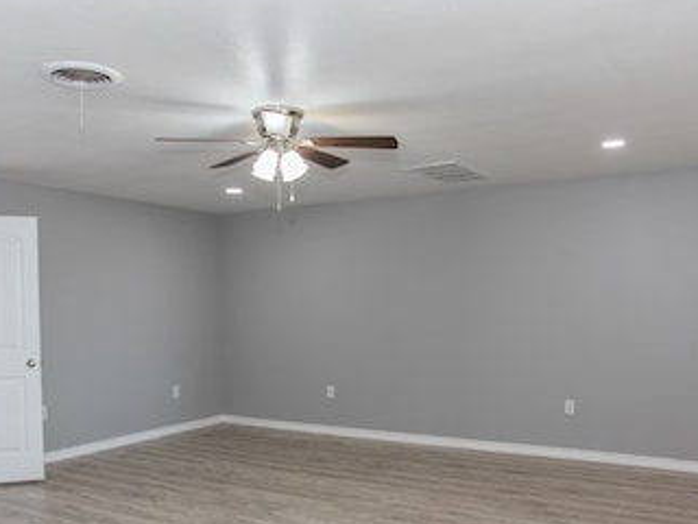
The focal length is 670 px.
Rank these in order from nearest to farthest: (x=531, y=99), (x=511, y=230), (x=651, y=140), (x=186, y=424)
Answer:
(x=531, y=99), (x=651, y=140), (x=511, y=230), (x=186, y=424)

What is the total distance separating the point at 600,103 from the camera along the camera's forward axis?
3590 mm

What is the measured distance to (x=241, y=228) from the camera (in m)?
7.50

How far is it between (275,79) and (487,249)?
3.41 metres

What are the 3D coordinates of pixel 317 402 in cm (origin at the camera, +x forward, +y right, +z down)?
(691, -34, 149)

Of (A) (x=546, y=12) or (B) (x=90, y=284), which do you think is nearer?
(A) (x=546, y=12)

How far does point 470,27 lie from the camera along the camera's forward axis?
103 inches

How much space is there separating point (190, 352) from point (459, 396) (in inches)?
116

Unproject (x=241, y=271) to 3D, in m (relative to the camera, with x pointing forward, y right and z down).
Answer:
(7.46, -1.21, 0.13)

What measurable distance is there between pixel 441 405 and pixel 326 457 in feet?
3.97

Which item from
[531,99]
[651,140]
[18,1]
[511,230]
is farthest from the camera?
[511,230]

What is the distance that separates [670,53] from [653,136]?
1477mm

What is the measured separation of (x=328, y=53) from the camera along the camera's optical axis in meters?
2.83

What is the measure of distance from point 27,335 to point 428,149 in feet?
11.0

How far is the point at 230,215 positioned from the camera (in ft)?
24.8

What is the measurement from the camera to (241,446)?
6.25 meters

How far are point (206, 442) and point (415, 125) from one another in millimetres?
3984

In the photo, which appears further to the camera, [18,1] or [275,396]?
[275,396]

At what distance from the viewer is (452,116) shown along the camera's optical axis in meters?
3.80

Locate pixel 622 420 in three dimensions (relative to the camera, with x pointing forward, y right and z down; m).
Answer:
(5.42, 2.25, 1.31)

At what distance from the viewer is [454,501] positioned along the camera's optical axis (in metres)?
4.48

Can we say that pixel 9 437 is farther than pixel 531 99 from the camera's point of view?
Yes

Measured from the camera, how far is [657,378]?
17.5ft
